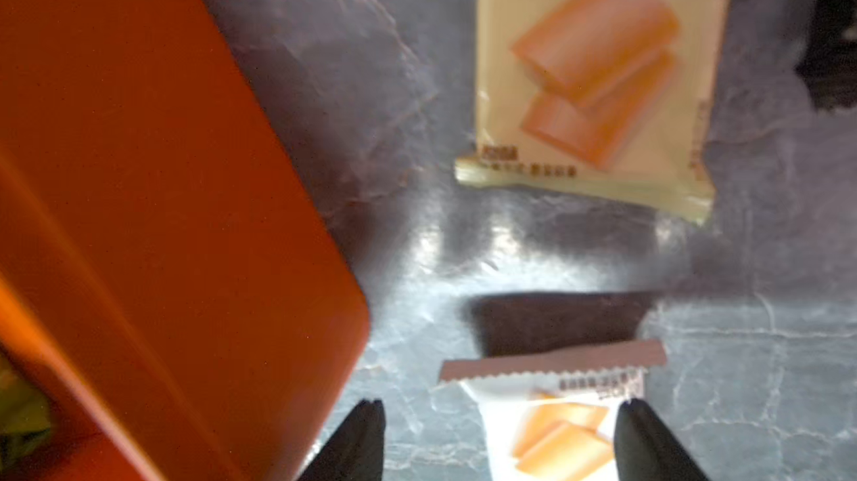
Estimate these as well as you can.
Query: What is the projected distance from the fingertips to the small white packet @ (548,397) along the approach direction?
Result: 1.3 cm
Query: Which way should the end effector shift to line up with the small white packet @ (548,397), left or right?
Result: Right
